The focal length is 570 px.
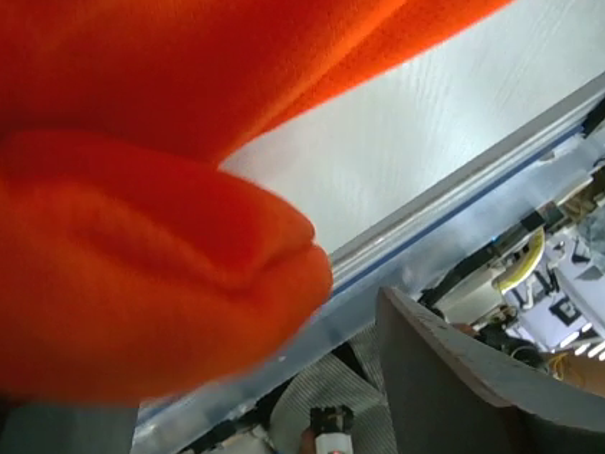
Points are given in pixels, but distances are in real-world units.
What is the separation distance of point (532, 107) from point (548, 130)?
8.2 centimetres

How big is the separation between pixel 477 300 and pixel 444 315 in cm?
6.8

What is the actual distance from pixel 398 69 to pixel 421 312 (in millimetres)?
68

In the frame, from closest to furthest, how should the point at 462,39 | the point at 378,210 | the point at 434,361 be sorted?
the point at 434,361 → the point at 462,39 → the point at 378,210

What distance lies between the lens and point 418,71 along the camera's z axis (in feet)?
0.525

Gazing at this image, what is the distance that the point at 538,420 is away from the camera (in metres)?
0.063

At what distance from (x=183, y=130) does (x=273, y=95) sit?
0.018m

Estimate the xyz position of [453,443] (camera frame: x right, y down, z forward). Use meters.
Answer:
(0.024, 0.034, 0.089)

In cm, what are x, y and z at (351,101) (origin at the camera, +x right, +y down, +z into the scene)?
(1.2, -3.3, 15.1)

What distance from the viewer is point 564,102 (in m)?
0.319

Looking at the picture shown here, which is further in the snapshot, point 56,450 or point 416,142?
point 416,142

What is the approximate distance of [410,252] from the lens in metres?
0.442

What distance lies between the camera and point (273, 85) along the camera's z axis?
0.104 m

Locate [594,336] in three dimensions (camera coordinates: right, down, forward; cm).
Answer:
(201.0, 76.6, 398.3)

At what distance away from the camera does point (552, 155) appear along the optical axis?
41.2 centimetres

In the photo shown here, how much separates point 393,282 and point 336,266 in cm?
21.9

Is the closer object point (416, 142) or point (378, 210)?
point (416, 142)

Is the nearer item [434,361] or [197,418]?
[434,361]

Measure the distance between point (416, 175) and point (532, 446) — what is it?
0.667ft

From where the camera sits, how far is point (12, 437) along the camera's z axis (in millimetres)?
67

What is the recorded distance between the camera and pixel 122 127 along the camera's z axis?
0.095m

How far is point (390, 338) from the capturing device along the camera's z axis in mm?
135

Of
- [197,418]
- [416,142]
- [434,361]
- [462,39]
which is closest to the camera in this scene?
[434,361]
